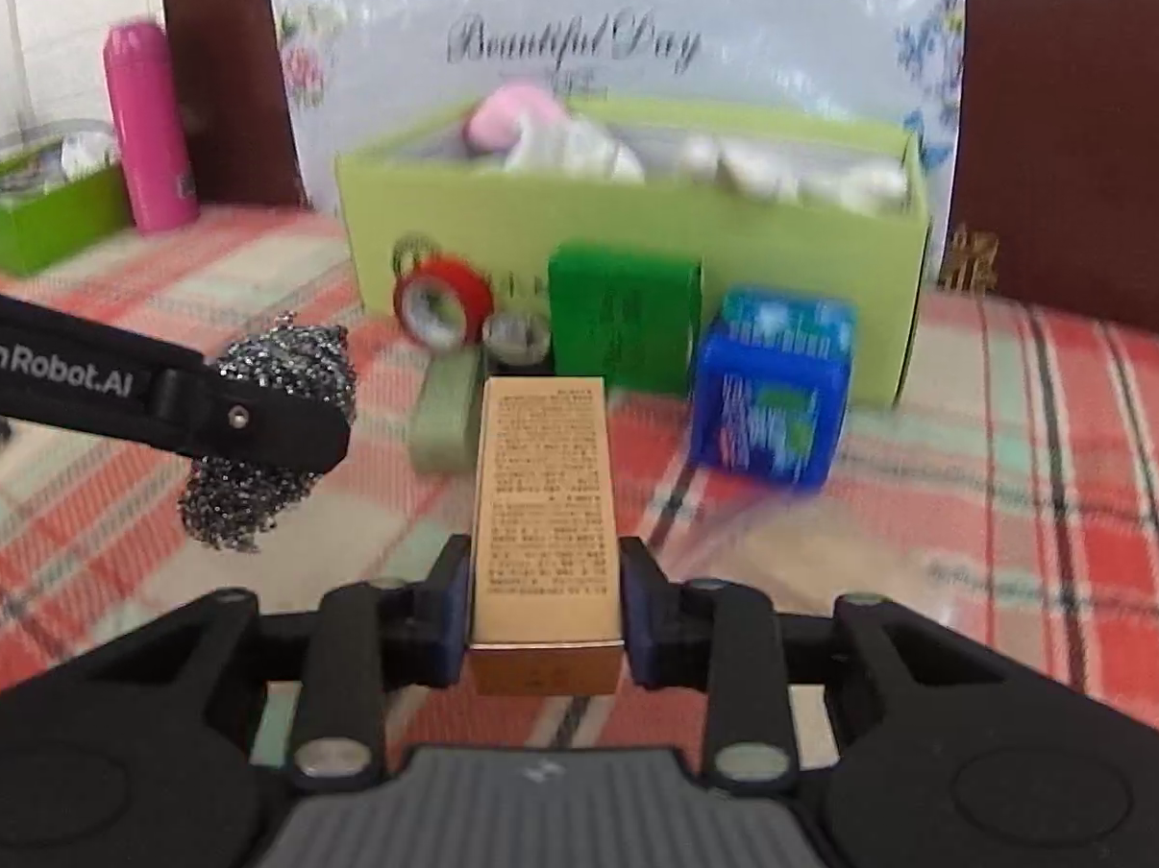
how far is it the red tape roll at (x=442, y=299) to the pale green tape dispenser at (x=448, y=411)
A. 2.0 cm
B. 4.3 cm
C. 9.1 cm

C.

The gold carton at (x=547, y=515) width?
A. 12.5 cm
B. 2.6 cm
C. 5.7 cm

B.

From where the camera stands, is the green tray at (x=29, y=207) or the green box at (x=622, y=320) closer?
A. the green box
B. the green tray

A.

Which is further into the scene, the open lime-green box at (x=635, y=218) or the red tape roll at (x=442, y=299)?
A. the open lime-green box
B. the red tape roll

B.

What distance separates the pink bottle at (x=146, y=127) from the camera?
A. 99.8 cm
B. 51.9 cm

B.

